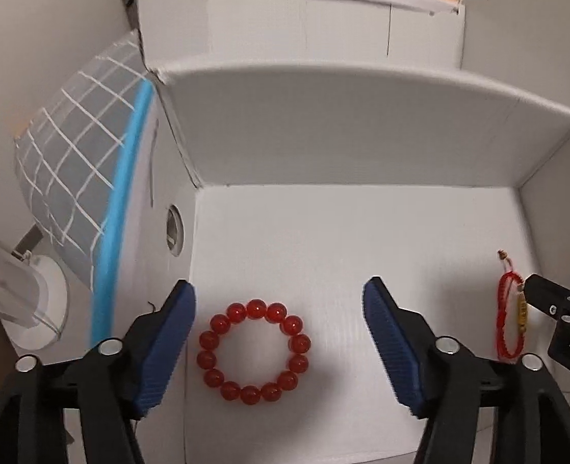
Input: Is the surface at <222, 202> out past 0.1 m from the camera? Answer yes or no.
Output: yes
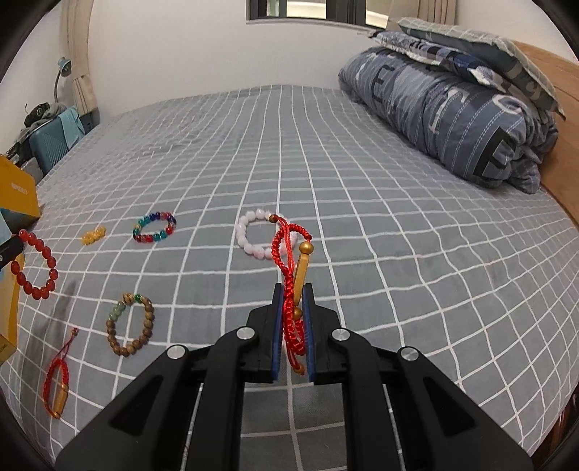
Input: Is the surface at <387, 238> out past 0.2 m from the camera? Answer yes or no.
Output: yes
